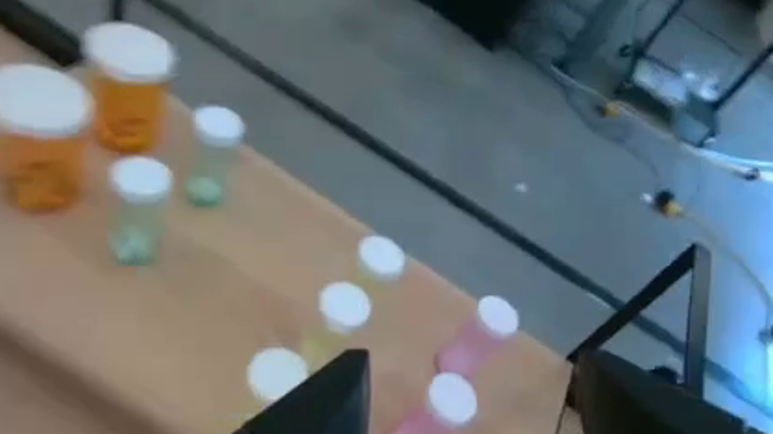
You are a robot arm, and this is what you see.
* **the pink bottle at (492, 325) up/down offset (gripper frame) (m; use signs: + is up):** -0.10
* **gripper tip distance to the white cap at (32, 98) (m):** 0.28
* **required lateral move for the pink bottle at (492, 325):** right
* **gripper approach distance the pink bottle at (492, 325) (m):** 0.21
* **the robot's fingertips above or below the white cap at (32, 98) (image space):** below
